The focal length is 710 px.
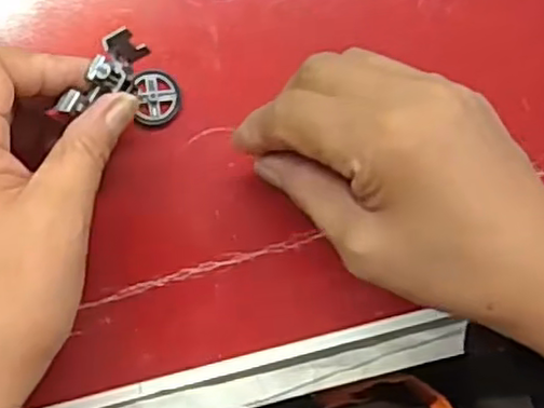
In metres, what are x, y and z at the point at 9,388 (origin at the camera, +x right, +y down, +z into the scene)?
(-0.094, 0.065, 0.257)

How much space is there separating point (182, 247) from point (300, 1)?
0.464ft

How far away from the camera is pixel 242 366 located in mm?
353

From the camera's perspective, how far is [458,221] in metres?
0.255

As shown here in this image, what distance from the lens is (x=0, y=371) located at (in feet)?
0.832

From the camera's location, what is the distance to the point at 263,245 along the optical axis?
358mm

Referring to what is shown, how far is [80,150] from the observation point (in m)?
0.283

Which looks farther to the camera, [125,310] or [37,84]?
[125,310]

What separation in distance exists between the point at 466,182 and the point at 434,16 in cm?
15.5

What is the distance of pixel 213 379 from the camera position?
349 mm

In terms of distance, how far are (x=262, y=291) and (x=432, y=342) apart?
8.6cm

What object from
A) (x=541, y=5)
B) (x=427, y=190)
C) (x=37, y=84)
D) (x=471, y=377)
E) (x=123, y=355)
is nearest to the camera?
(x=427, y=190)

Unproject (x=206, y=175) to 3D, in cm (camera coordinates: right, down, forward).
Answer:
(-3.3, -1.5, 35.7)

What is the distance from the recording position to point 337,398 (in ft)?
1.303

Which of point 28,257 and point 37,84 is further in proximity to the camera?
point 37,84

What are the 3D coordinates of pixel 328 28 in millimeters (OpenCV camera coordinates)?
(30, -92, 369)

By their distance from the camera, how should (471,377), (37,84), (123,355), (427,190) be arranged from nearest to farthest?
(427,190)
(37,84)
(123,355)
(471,377)

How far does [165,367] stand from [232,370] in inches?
1.26

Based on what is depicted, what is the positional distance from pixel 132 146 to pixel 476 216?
0.175 metres

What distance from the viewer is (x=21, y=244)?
0.254m

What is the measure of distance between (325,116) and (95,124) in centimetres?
9.7

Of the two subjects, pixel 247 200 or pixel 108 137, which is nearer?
pixel 108 137

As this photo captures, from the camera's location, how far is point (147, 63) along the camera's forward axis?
1.147 feet
